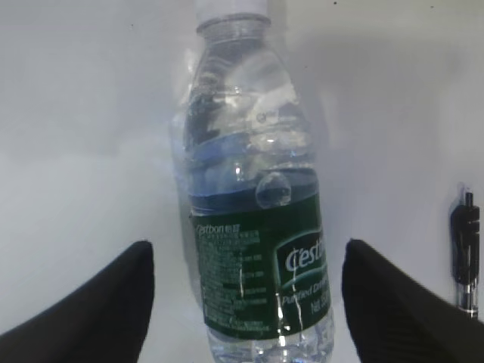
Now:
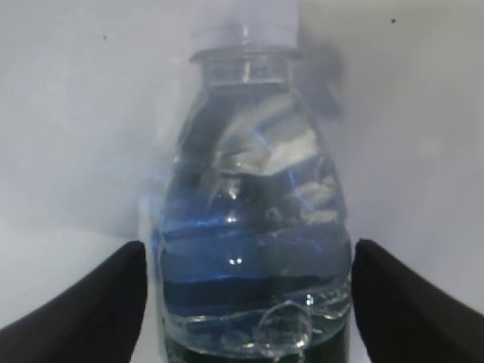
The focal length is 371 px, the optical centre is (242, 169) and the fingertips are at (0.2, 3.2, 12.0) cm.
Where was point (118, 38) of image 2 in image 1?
[141, 27]
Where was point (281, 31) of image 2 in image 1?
[256, 6]
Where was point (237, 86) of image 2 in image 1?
[229, 42]
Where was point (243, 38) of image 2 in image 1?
[232, 10]
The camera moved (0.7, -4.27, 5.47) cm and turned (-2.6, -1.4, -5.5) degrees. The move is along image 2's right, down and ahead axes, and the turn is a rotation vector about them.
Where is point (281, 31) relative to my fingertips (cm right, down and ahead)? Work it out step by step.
In image 1: (256, 6)
Lens distortion: small
Corrected for the turn = (256, 6) rotated by (2.6, 1.4, 5.5) degrees = (282, -12)
Disparity in y = -12 − 31 = -43 px
Pixels from centre = -12 − 169 = -181 px
Depth = (focal length × move down − pixels from centre × move ahead) / disparity = (371 × (-4.27) − (-181) × 5.47) / (-43) = (-1584.17 − (-990.07)) / (-43) = -594.1 / (-43) = 13.8 cm
Right of the camera = (x − centre x) × depth / focal length = (281 − 242) × 13.8 / 371 = 1.5 cm
Down from the camera = (y − centre y) × depth / focal length = (31 − 169) × 13.8 / 371 = -5.1 cm
Offset = (right, down, depth) − fingertips = (1.5, -5.1, 13.8) − (0.2, 3.2, 12.0) = (1.3, -8.3, 1.8) cm
Between the fingers? no
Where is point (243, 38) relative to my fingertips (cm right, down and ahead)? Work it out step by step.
In image 1: (232, 10)
Lens distortion: small
Corrected for the turn = (232, 10) rotated by (2.6, 1.4, 5.5) degrees = (257, -10)
Disparity in y = -10 − 38 = -48 px
Pixels from centre = -10 − 169 = -179 px
Depth = (focal length × move down − pixels from centre × move ahead) / disparity = (371 × (-4.27) − (-179) × 5.47) / (-48) = (-1584.17 − (-979.13)) / (-48) = -605.04 / (-48) = 12.6 cm
Right of the camera = (x − centre x) × depth / focal length = (243 − 242) × 12.6 / 371 = 0.0 cm
Down from the camera = (y − centre y) × depth / focal length = (38 − 169) × 12.6 / 371 = -4.4 cm
Offset = (right, down, depth) − fingertips = (0.0, -4.4, 12.6) − (0.2, 3.2, 12.0) = (-0.2, -7.6, 0.6) cm
Between the fingers? no
